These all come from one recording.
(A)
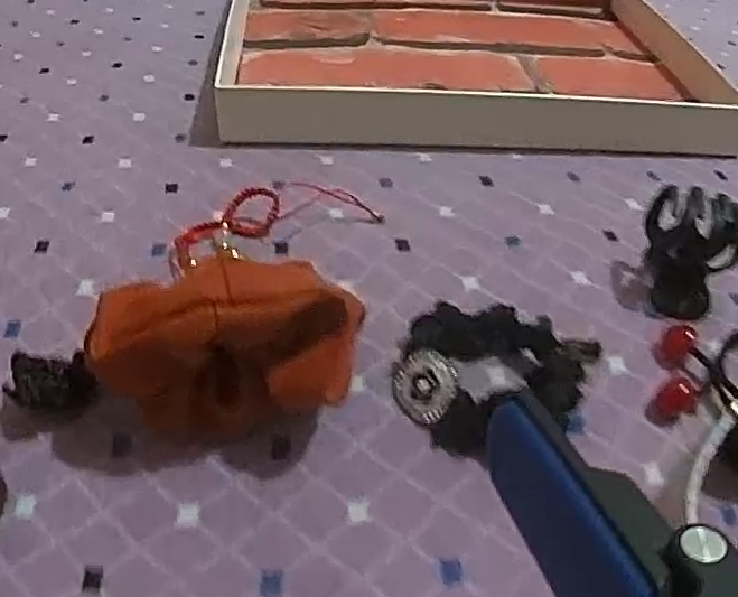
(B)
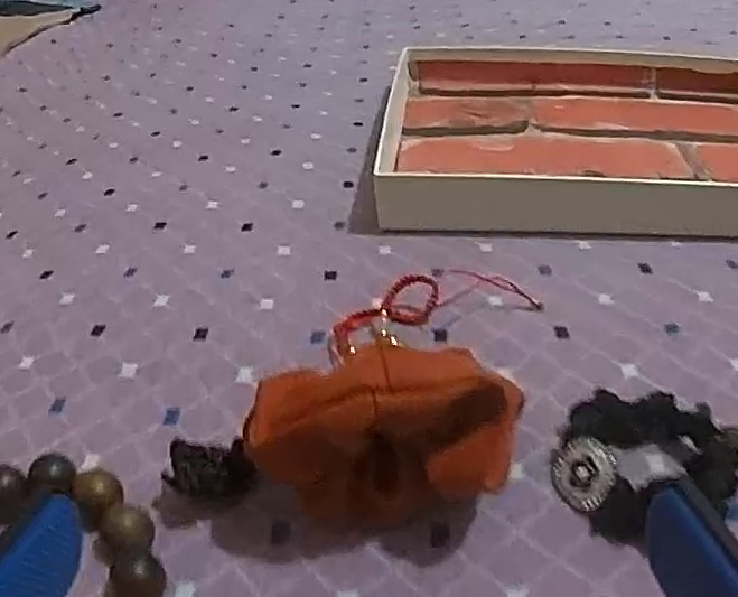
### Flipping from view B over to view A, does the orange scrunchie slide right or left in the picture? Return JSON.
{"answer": "left"}

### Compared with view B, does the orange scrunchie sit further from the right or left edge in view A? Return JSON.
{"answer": "right"}

